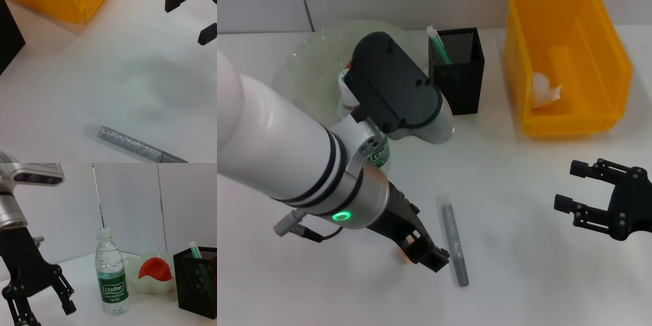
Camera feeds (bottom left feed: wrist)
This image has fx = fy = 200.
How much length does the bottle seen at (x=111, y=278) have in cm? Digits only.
17.7
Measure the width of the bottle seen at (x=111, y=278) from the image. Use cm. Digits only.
5.7
